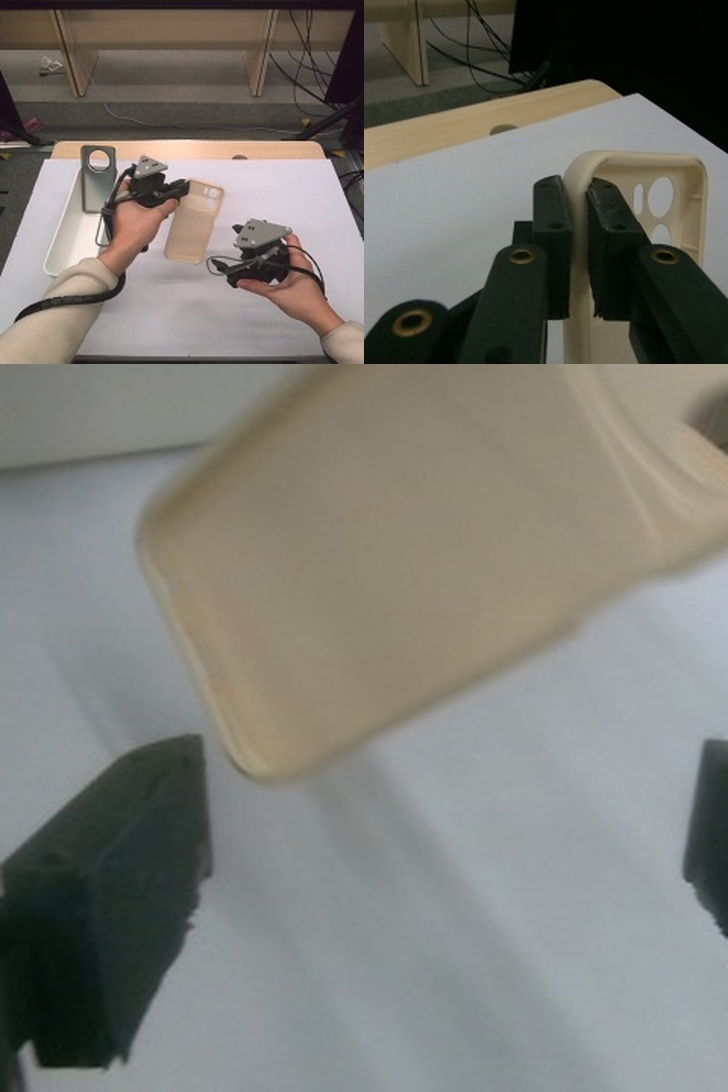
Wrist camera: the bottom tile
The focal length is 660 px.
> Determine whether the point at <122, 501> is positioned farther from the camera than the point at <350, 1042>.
Yep.
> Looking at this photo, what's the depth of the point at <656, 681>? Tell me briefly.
The point at <656, 681> sits 27.9 cm from the camera.
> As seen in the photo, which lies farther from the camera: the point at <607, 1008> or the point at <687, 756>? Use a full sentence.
Comparing how far the point at <607, 1008> and the point at <687, 756> are from the camera, the farther is the point at <687, 756>.
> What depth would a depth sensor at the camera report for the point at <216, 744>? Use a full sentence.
The photo places the point at <216, 744> at a depth of 22.5 cm.
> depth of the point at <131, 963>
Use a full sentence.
The z-distance from the camera to the point at <131, 963> is 7.4 cm.
